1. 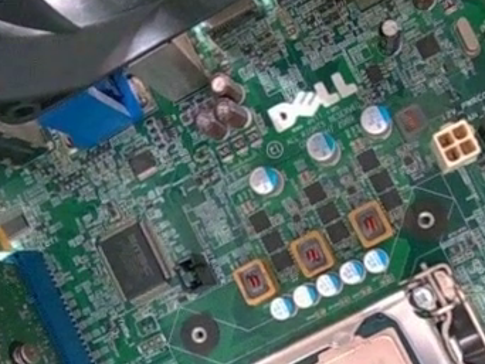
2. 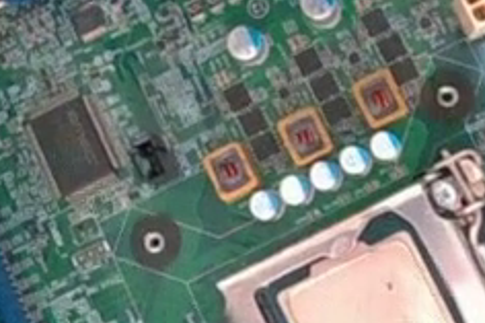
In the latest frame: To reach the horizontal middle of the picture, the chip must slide right.
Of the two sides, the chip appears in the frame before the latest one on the left.
